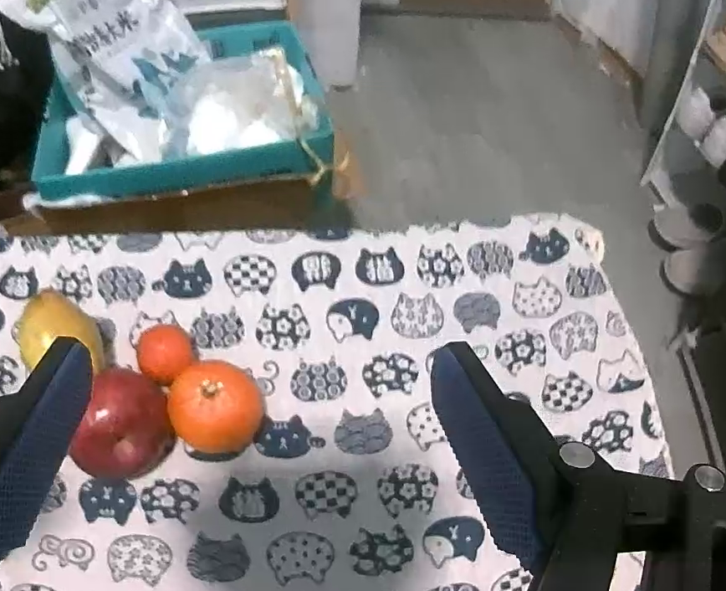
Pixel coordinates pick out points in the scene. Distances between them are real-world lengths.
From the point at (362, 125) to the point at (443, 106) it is 233 mm.
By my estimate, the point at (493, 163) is 1109 mm from the camera.
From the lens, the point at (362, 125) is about 1150 mm away.
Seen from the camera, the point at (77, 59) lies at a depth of 482 mm.
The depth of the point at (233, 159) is 528 mm.
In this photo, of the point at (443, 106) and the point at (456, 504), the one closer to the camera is the point at (456, 504).
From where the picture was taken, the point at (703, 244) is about 944 mm away.
